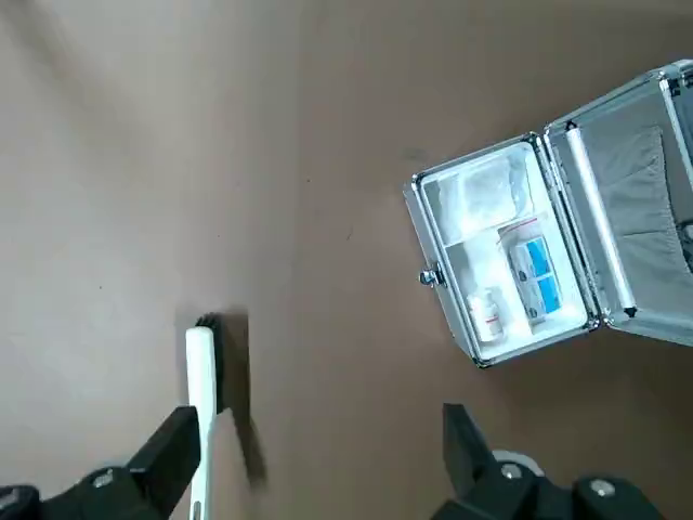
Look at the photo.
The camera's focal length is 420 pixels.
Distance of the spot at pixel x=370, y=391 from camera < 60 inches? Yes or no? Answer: yes
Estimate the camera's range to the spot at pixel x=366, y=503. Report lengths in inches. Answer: 25.3 inches
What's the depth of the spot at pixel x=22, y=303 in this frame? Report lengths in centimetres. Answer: 63.2 centimetres
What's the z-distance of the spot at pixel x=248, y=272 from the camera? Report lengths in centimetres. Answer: 62.3 centimetres
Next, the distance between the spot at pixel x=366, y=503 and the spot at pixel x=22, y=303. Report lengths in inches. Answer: 23.9 inches
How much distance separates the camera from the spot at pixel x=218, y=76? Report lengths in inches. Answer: 23.8 inches
